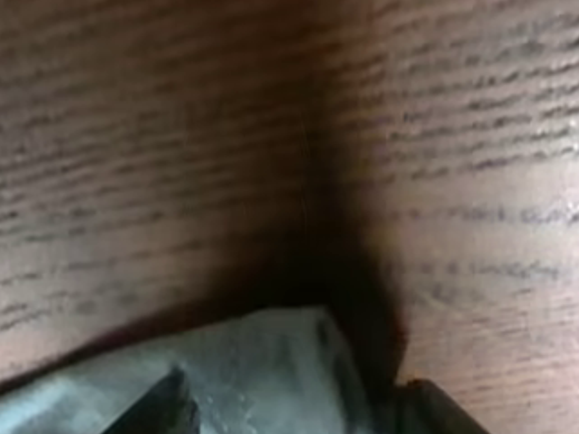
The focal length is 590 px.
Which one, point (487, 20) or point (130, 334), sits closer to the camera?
point (487, 20)

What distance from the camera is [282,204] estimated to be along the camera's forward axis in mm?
82

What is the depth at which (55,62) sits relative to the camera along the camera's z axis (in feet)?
0.23

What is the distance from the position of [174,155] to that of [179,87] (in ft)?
0.03

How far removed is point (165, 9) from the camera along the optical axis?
66mm

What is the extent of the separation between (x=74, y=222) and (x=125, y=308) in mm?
18

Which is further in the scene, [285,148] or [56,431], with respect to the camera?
[56,431]

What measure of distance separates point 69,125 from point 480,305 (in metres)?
0.07

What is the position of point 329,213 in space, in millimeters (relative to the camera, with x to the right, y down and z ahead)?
(6, -1, 82)

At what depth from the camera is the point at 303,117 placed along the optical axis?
7.4 cm

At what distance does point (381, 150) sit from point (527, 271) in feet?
0.10

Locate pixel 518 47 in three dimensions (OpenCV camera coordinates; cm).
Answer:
(2.7, -2.0, 6.7)

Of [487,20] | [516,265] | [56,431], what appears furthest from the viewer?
[56,431]

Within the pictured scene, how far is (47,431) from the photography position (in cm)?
10.7

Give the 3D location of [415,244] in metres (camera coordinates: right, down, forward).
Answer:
(0.018, 0.004, 0.085)

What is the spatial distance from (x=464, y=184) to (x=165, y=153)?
4.0 cm

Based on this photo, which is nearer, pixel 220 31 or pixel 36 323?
pixel 220 31

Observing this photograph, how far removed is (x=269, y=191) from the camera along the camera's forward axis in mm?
81

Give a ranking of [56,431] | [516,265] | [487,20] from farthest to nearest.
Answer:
[56,431], [516,265], [487,20]

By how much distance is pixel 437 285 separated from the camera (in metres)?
0.09

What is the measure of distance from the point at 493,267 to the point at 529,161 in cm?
1.8

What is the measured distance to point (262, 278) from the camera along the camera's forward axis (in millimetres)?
90

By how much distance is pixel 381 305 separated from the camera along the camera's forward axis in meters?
0.09
